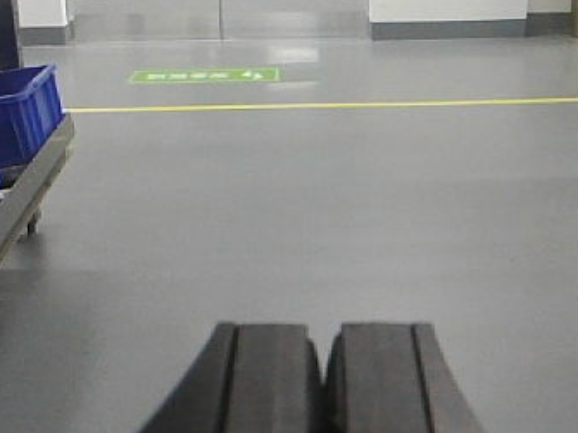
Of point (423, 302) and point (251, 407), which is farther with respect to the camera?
point (423, 302)

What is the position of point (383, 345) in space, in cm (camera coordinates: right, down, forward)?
(1.2, 1.6, 10.7)

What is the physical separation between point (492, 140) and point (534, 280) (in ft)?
3.787

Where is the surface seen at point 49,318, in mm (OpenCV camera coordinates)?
(-563, 238, 2061)

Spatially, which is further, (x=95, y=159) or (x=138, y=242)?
(x=95, y=159)

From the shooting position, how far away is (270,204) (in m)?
2.678

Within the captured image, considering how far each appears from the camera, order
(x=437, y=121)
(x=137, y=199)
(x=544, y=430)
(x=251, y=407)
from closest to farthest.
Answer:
(x=251, y=407), (x=544, y=430), (x=137, y=199), (x=437, y=121)

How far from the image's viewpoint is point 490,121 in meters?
3.430

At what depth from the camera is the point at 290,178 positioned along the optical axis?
2889mm

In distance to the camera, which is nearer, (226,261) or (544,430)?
(544,430)

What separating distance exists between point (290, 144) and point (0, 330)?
148.9cm

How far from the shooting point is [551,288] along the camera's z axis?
2.119 meters

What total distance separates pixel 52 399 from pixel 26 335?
277 mm

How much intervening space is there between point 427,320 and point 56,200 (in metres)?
1.350

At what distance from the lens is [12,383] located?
1.815 meters

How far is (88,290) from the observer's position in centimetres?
217.8

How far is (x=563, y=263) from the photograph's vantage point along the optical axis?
7.347 ft

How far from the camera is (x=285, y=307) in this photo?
2070 millimetres

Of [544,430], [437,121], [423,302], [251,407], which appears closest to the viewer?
[251,407]

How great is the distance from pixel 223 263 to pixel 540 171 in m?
1.212

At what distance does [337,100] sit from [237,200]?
121.6cm

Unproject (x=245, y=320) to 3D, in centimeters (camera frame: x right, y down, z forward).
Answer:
(-9.8, 24.0, 201.5)

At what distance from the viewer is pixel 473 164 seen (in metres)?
2.969
